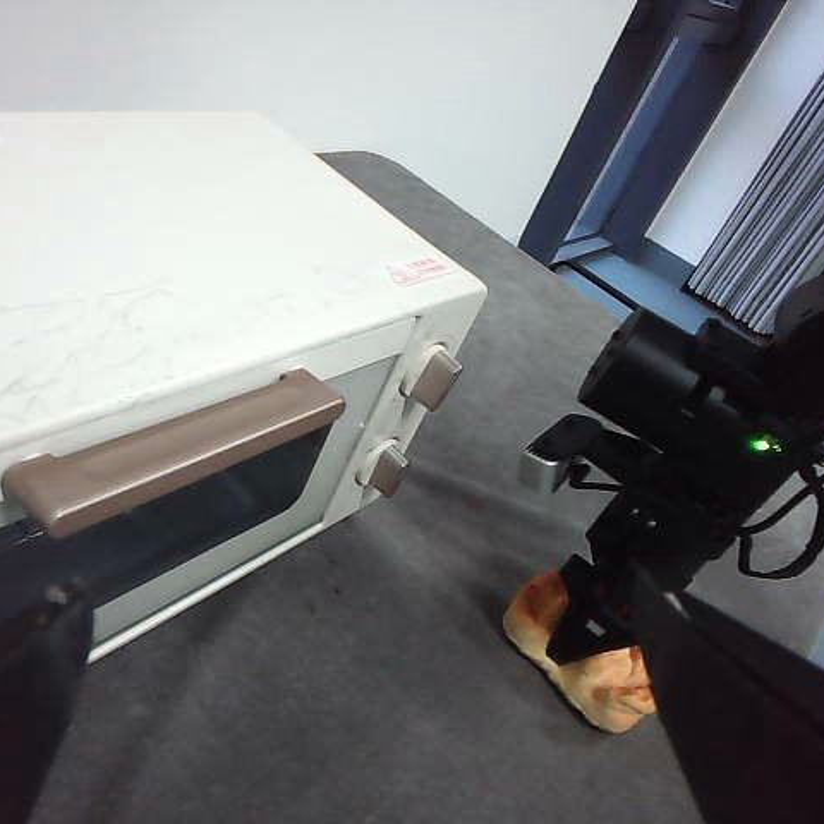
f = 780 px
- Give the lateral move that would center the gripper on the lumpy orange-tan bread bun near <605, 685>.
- It's 5.6 in to the right.
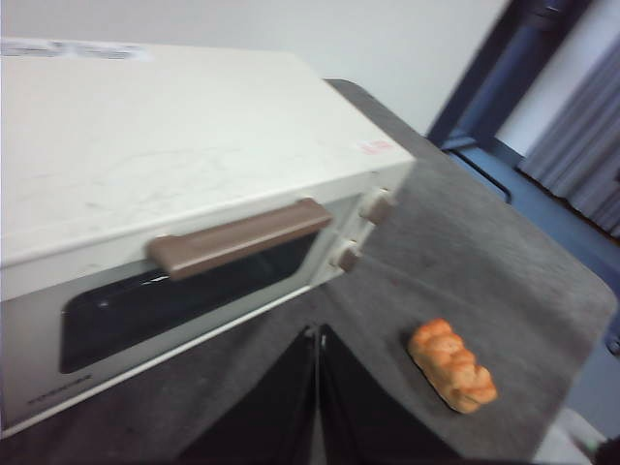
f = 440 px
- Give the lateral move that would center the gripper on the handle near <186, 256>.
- It's 3.0 in to the left.
